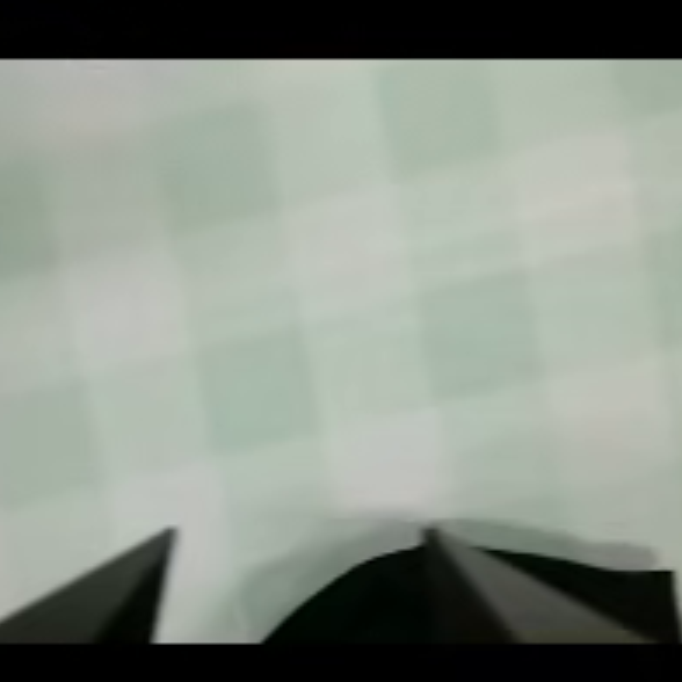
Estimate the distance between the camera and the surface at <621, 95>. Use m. 0.305 meters
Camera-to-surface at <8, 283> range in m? 0.293 meters
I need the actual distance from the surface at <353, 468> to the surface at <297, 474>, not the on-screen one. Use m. 0.021 meters
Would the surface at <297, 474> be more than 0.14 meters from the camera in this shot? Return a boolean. True
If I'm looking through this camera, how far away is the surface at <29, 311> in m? 0.293 meters
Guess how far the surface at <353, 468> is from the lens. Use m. 0.296 meters
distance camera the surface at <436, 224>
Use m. 0.300 meters
